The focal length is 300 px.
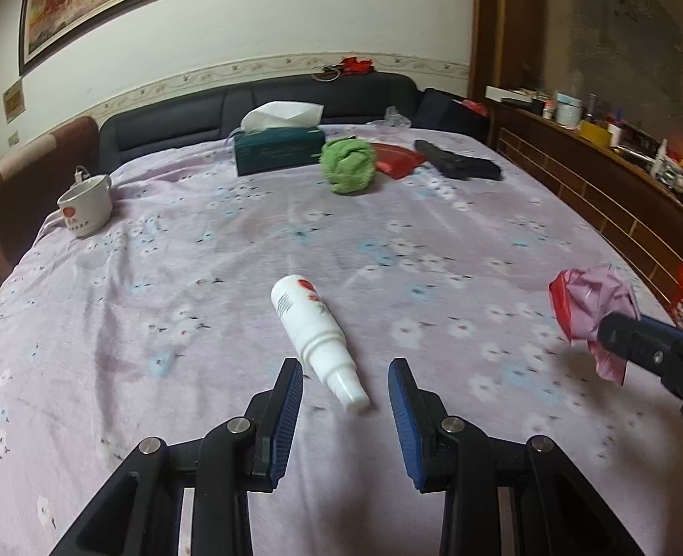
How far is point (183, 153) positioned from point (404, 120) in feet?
3.408

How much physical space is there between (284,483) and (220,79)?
5.931 ft

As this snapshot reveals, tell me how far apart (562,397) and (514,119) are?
1.174m

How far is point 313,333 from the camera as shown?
0.166 metres

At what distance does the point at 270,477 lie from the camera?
0.061m

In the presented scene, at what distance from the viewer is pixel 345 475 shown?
129mm

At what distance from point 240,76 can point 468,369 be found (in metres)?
1.753

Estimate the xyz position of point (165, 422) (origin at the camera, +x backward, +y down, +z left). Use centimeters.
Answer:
(-14.3, 8.4, 10.5)

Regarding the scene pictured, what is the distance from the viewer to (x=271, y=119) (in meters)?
0.431

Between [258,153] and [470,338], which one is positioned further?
[258,153]

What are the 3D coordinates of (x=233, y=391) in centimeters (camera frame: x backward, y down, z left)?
(-16.5, 6.7, 6.5)

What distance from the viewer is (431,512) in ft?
0.363

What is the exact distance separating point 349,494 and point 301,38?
179.9 cm

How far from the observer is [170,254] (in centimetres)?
27.5

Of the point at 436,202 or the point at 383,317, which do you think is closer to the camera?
the point at 383,317

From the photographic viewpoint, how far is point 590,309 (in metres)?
0.102

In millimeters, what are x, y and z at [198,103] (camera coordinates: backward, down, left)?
(-1217, -880, 716)

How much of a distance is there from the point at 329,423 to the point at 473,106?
1.435 m

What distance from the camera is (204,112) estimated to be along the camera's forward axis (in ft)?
4.023

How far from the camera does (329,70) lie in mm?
1296

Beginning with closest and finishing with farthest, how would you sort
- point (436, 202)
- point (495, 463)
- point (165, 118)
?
point (495, 463)
point (436, 202)
point (165, 118)

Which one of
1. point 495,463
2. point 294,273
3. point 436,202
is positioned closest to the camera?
point 495,463

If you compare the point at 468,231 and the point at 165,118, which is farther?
the point at 165,118
